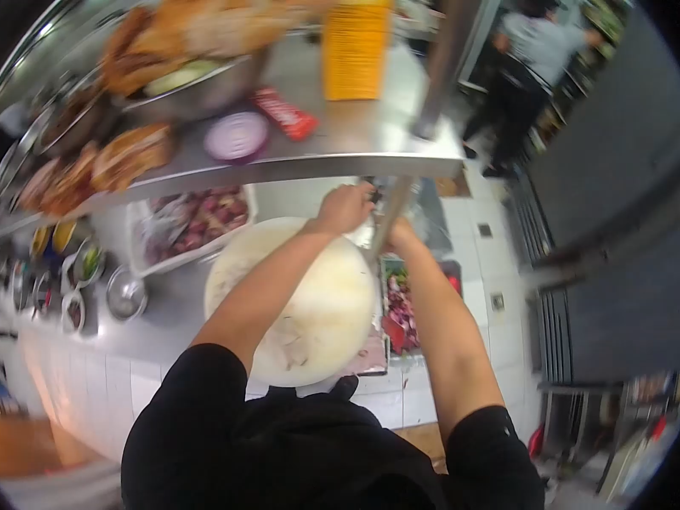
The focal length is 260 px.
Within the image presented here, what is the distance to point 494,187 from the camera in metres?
1.707

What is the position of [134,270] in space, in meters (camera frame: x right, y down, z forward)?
(-0.535, 0.044, 0.529)

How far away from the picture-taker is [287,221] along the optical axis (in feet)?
1.889

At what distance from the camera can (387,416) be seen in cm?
124.7

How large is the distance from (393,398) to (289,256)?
118.9 cm

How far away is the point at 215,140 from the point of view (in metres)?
0.180

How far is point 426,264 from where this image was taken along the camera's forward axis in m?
0.419

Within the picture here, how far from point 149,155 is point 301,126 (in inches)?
5.57

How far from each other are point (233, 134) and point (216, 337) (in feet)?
0.824

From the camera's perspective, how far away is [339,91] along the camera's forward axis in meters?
0.208

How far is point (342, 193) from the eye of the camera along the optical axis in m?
0.466

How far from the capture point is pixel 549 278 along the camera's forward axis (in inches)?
47.45

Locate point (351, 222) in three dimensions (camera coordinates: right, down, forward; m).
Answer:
(0.020, -0.056, 0.456)

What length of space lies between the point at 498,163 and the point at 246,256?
1909 millimetres

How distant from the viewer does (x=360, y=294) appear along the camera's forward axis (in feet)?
1.716

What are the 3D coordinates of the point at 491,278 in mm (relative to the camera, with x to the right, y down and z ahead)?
(1032, 165, 1556)
